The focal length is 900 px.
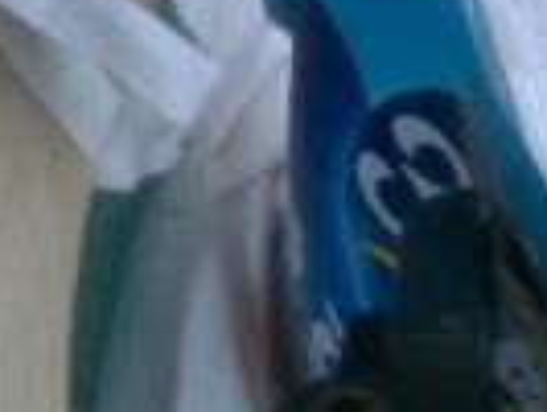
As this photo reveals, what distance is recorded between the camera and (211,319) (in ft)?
0.872

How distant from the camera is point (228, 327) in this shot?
0.264 metres

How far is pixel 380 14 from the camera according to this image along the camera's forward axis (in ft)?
0.395

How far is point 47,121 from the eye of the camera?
33.8 cm

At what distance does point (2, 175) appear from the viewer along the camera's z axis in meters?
0.335

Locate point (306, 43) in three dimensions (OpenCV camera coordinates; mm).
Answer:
(5, -24, 134)

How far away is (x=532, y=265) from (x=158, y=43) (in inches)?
7.87

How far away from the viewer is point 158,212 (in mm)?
279

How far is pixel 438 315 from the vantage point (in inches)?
3.02

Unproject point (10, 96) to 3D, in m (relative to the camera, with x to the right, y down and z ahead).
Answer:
(-0.090, -0.039, 0.341)

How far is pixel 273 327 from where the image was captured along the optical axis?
280 mm

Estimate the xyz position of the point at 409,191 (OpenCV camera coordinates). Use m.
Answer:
(0.020, -0.002, 0.127)

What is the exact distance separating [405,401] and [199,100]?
0.201m

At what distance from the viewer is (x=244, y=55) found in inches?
11.79

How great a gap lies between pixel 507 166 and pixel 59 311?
263 millimetres
